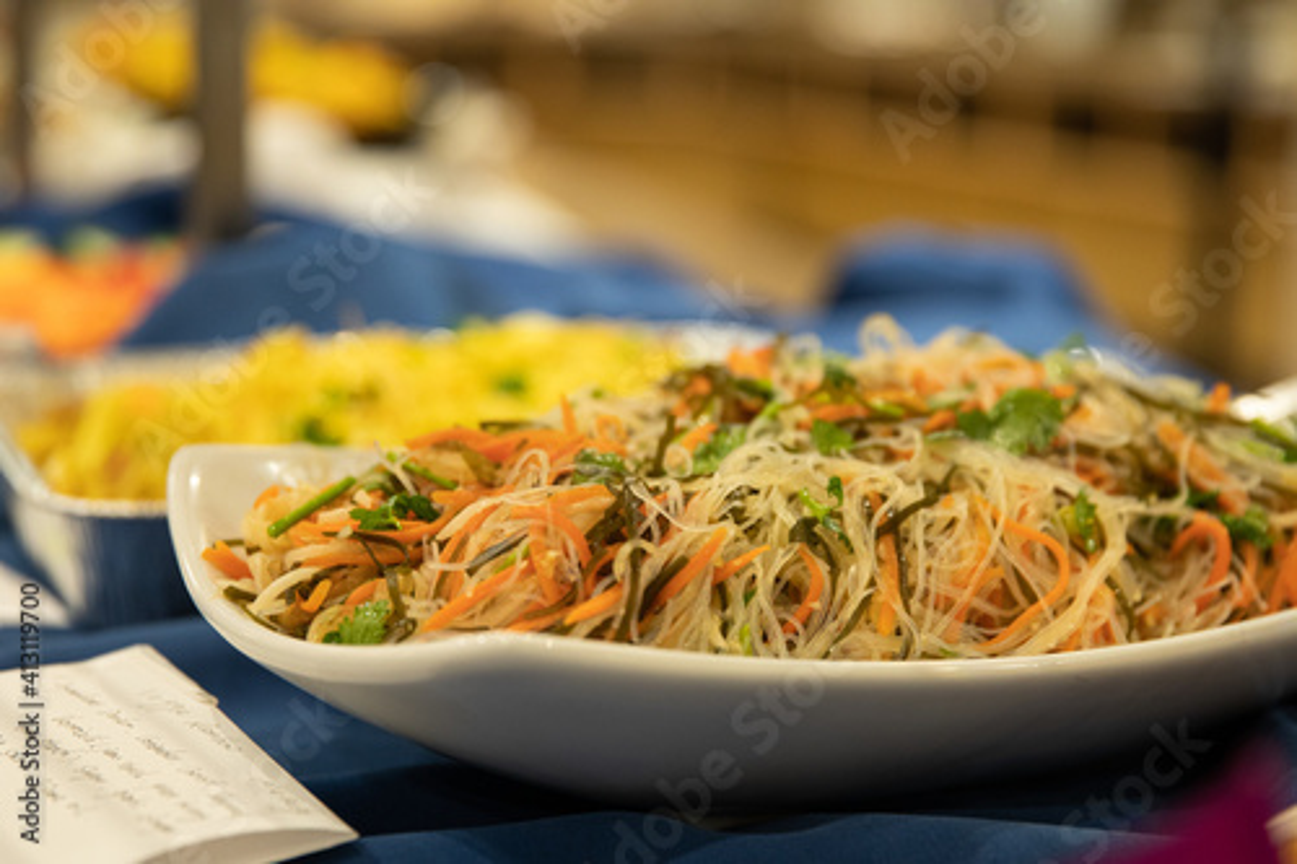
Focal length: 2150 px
Query: i need the depth for the shredded carrot at [1049, 595]
Result: approx. 57.4 cm
Query: Camera distance of the chopped cilantro at [1015, 421]?
Result: approx. 63.5 cm
Query: Need depth of point [587, 520] from the camera.
Result: approx. 55.7 cm
Query: Give the depth of point [987, 543] relative to the camera.
Result: approx. 58.1 cm
Query: Estimate, in the real 3D scene, the distance from the shredded carrot at [1049, 595] to the chopped cilantro at [1015, 421].
Result: approx. 7.7 cm
Query: what is distance of point [1098, 447] to the camera
Result: approx. 63.9 cm
